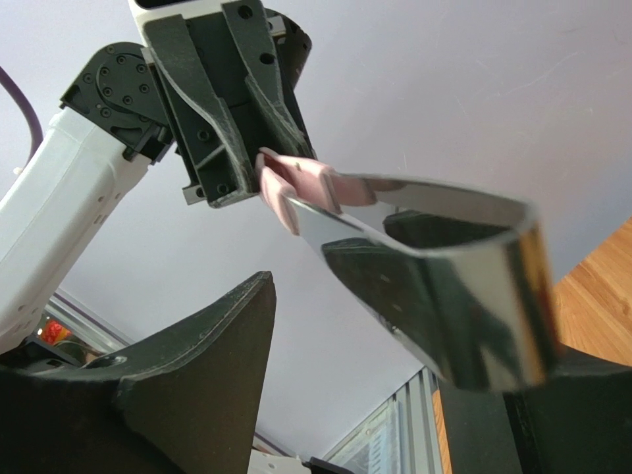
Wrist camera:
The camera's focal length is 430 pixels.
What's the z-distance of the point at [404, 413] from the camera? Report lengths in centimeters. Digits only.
60.1

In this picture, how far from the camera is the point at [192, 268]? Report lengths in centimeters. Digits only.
65.3

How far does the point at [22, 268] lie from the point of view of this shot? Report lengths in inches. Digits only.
12.0

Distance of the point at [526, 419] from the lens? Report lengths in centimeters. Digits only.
6.0

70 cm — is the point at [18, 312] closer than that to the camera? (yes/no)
yes

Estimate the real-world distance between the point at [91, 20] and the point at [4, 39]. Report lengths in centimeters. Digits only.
12.2

